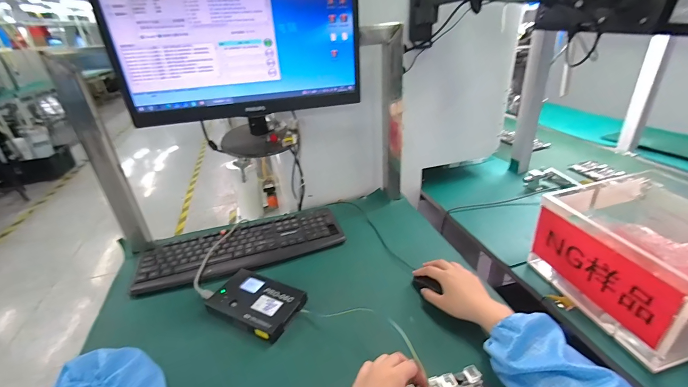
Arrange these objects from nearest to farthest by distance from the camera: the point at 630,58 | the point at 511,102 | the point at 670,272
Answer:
the point at 670,272 < the point at 630,58 < the point at 511,102

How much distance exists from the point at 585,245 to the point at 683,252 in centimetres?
14.9

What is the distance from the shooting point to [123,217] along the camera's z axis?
0.682m

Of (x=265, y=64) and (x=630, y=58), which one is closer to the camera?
(x=265, y=64)

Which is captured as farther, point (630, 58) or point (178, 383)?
point (630, 58)

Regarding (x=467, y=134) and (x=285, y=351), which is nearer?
(x=285, y=351)

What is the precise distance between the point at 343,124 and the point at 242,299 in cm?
54.9

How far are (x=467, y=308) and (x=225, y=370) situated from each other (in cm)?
38.1

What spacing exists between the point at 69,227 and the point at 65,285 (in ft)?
2.352

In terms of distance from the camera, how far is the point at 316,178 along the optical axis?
3.588 feet

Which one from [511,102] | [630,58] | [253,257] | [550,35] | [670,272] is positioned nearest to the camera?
[670,272]

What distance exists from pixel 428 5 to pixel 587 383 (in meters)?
0.734

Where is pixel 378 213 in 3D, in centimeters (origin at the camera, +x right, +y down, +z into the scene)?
(8.9, 5.1, 81.9)

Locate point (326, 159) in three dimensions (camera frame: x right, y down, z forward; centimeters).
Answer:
(-5.6, -10.9, 103.1)

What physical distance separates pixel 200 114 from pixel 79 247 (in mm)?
2118

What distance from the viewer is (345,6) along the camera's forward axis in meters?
0.587

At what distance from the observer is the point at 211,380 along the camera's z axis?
0.458 m

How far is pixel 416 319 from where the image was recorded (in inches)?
21.39

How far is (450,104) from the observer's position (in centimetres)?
94.4

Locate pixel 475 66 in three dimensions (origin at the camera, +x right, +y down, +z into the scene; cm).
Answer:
(34.2, -33.1, 83.1)

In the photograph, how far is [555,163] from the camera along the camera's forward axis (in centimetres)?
114.1

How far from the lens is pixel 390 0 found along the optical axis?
735 mm

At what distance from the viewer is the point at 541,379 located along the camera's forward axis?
0.393m
